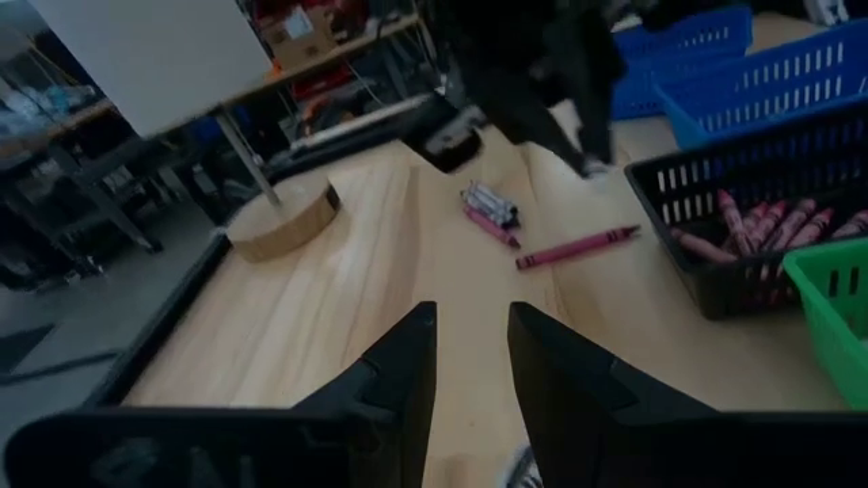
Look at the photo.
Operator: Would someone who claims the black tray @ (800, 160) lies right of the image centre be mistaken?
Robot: no
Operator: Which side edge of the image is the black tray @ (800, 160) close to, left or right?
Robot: right
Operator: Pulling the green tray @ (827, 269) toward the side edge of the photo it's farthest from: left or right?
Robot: left
